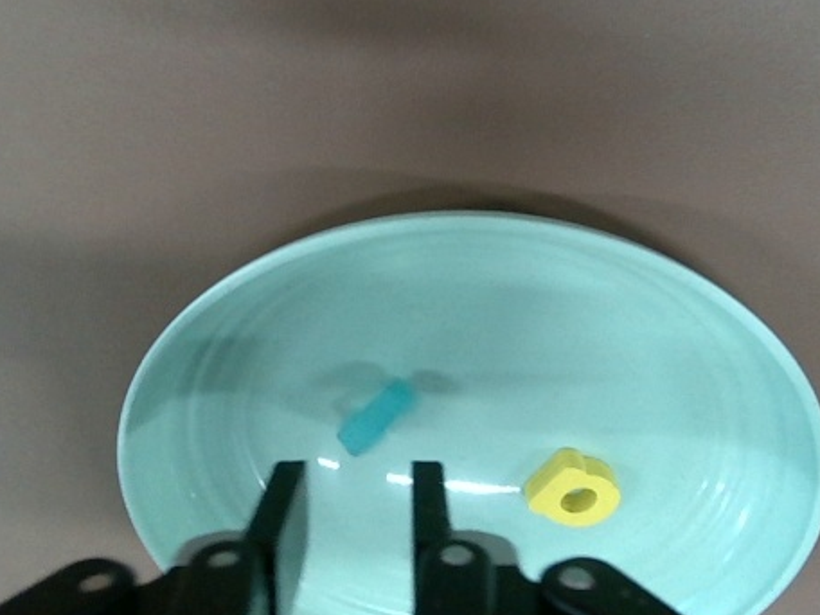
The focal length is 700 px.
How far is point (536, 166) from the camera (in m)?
0.170
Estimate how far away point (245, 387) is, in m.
0.203
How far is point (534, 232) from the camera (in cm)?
16.1
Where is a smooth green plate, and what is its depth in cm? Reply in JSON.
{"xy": [540, 333], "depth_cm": 19.0}
